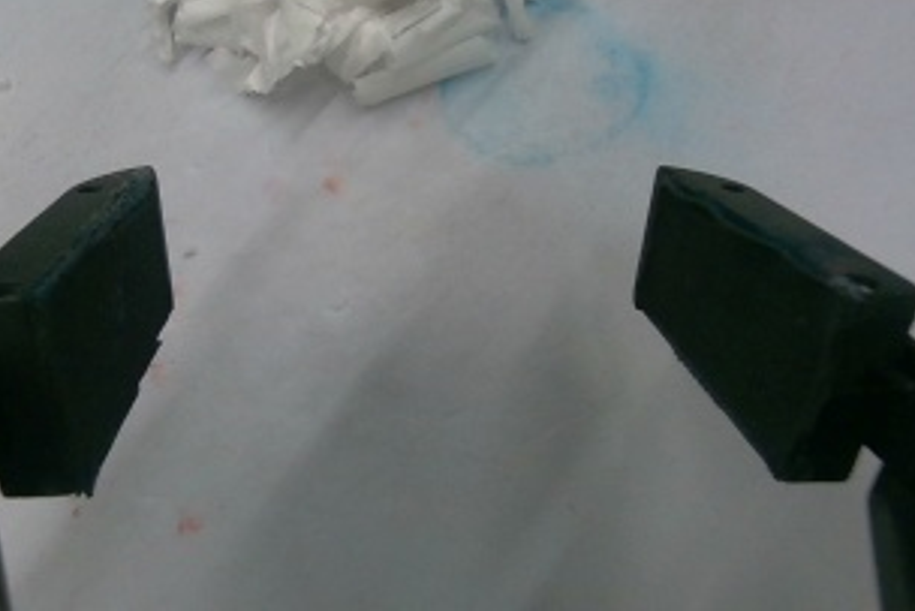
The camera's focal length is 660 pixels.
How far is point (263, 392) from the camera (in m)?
0.129
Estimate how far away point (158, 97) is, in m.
0.176
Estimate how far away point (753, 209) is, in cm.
8.2
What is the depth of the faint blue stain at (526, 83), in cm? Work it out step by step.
Actual size ~ 4.6 cm
Endpoints: (443, 106), (646, 51)
Size in the image = sqrt((646 - 443)**2 + (106 - 51)**2) = 210 px
Distance from the camera = focal length * actual size / size in the image = 660 * 4.6 / 210 = 14.5 cm
